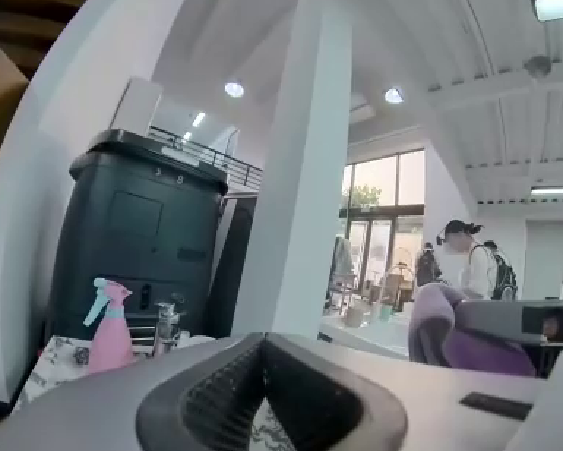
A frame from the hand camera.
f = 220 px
* **camera depth of the point at 328,189:** 73.2 cm
* **camera depth of the point at 402,352:** 67.7 cm
* **camera depth of the point at 361,204:** 562.1 cm
* **camera depth of the point at 199,243:** 75.6 cm
* **camera depth of the point at 111,270:** 53.7 cm
